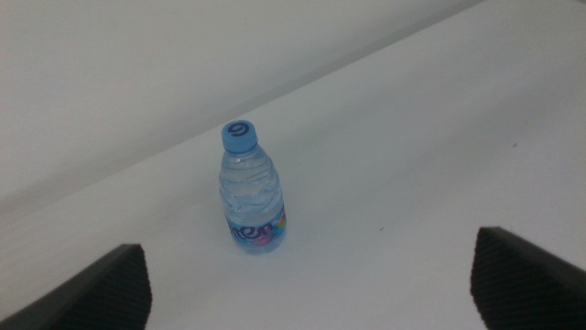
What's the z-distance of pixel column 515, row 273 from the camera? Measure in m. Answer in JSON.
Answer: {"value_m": 0.088}
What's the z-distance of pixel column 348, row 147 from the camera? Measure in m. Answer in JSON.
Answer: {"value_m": 0.581}
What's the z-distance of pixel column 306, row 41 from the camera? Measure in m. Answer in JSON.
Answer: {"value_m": 0.704}
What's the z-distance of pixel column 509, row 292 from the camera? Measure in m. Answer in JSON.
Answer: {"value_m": 0.082}
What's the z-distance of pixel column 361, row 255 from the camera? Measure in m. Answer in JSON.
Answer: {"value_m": 0.460}
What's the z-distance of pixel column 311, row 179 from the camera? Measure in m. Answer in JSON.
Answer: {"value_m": 0.548}
